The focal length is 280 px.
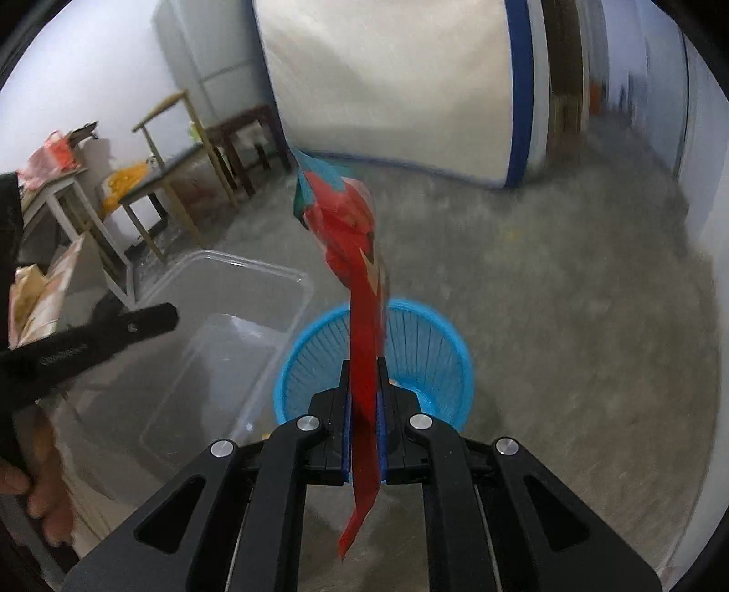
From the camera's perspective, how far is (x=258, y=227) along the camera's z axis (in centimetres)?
109.4

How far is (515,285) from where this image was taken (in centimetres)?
62.2

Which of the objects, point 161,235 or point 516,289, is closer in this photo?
point 516,289

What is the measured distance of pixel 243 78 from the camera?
4.217 feet

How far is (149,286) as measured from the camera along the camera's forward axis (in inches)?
42.73

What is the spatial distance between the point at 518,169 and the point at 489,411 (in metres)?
0.855

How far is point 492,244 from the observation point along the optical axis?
727 millimetres

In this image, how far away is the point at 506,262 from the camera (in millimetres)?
674

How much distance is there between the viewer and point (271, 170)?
1547mm

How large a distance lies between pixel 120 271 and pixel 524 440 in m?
2.050

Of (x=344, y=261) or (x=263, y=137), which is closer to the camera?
(x=344, y=261)

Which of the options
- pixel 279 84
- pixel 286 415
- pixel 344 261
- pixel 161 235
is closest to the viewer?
pixel 344 261

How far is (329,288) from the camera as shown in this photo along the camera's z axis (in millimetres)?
758

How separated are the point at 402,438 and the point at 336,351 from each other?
0.368 meters

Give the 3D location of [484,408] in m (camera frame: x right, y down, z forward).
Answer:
(0.229, 0.199, 0.464)

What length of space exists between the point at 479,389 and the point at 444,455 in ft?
1.618

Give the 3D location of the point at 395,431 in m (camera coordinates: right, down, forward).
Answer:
(0.010, 0.038, 0.075)
